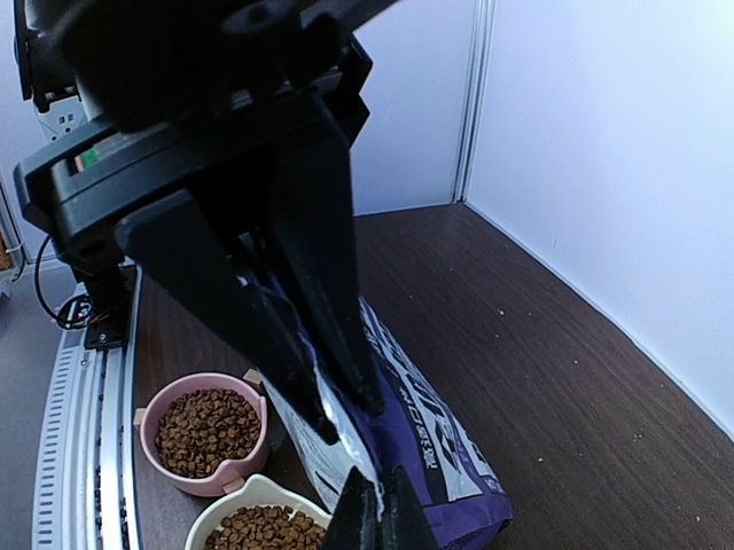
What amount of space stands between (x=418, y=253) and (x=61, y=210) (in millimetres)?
648

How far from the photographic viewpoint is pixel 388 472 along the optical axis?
0.288 feet

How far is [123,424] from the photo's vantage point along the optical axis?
35.8 centimetres

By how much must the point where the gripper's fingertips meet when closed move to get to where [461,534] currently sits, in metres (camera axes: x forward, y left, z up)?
(0.033, -0.033, -0.048)

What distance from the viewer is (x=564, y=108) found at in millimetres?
599

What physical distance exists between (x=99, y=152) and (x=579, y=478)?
467 mm

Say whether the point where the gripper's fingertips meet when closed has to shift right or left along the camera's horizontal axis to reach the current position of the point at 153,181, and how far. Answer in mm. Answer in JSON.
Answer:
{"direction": "left", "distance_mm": 50}

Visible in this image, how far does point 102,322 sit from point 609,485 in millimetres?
688

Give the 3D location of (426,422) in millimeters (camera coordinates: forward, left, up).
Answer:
(151, -22, -62)

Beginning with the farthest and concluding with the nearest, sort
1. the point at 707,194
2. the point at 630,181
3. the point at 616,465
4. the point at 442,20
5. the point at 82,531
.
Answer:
the point at 442,20
the point at 630,181
the point at 707,194
the point at 616,465
the point at 82,531

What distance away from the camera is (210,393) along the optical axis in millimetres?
370

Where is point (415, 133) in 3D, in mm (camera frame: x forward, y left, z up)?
(817, -94, 305)

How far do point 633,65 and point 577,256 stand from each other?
1.151 feet

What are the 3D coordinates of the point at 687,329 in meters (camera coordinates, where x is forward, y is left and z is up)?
(0.450, -0.475, -0.086)

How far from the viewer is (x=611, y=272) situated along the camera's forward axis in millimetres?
578

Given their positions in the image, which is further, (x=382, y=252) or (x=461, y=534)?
(x=382, y=252)

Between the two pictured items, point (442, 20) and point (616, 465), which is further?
point (442, 20)

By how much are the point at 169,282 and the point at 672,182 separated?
622mm

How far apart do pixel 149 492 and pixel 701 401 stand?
72.9 cm

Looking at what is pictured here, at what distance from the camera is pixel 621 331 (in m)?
0.54

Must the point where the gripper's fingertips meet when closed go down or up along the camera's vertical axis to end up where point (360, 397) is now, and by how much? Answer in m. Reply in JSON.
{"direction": "up", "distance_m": 0.018}

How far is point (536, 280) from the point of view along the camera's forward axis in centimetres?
64.7

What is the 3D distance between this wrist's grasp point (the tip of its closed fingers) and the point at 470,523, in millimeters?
72

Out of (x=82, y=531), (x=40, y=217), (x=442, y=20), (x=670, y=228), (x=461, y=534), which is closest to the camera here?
(x=40, y=217)

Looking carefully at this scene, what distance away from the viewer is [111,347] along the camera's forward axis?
0.44 m

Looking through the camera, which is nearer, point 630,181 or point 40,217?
point 40,217

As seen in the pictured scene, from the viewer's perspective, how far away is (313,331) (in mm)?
108
